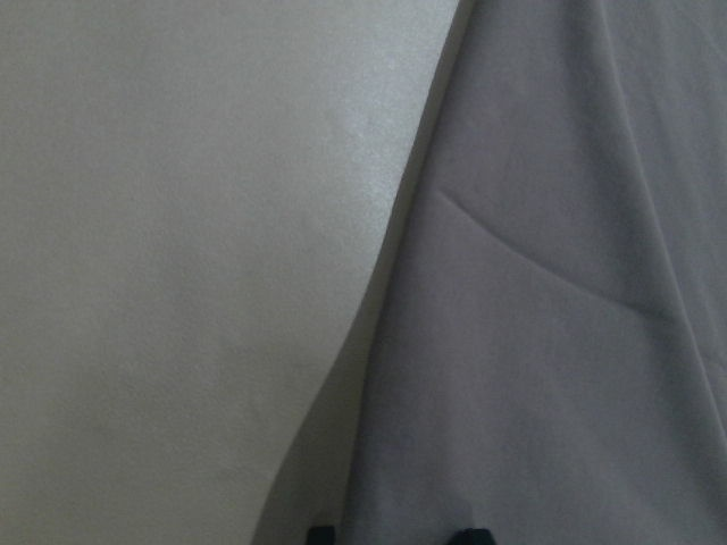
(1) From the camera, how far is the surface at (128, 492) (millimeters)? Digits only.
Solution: 126
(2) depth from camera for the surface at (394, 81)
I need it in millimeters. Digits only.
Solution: 172
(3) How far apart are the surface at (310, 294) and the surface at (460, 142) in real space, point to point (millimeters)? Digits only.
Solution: 78
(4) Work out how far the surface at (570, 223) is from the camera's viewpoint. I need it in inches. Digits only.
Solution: 8.2
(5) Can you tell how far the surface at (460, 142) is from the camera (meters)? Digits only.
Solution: 0.184
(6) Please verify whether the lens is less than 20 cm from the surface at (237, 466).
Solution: Yes.
